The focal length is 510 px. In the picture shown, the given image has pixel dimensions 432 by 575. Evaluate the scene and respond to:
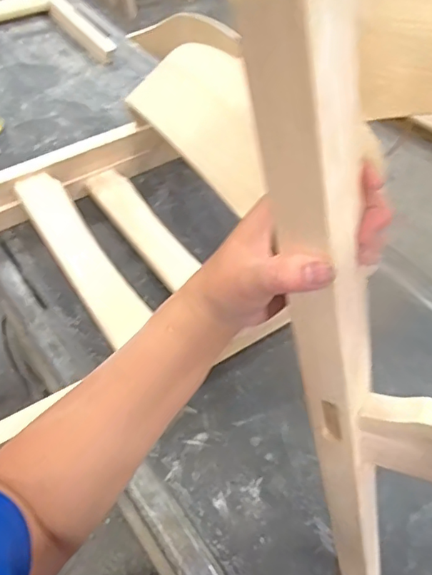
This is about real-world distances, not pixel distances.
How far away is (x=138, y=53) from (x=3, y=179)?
70.4 cm

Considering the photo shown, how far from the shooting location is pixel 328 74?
214mm

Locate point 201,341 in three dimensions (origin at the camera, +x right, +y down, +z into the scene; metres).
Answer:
(-0.011, 0.036, 0.346)

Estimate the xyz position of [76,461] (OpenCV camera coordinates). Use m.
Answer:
(-0.098, 0.121, 0.351)

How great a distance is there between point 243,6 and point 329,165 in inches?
3.28

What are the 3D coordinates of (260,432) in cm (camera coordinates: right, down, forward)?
(6.6, 22.5, 80.9)

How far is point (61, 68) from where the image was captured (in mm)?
1337

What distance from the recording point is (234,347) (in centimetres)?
88.2

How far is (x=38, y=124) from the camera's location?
120.1cm

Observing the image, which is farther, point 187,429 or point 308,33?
point 187,429

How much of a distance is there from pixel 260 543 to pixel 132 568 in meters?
0.734

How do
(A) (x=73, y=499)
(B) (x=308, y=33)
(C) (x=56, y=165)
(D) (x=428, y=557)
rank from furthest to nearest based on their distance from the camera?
(C) (x=56, y=165) → (D) (x=428, y=557) → (A) (x=73, y=499) → (B) (x=308, y=33)

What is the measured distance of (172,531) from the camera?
2.331 ft

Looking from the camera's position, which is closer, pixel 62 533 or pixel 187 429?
pixel 62 533

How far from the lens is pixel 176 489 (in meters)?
0.742

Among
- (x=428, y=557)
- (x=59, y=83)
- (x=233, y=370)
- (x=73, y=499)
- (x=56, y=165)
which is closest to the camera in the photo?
(x=73, y=499)

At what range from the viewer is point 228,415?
82.0 cm

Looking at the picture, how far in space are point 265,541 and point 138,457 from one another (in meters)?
0.427

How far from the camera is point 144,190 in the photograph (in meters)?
1.087

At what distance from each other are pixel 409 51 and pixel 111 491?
14.15 inches

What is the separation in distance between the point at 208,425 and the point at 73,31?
121.4 centimetres

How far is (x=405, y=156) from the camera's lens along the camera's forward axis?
253.8 cm

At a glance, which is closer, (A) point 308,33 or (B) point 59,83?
(A) point 308,33
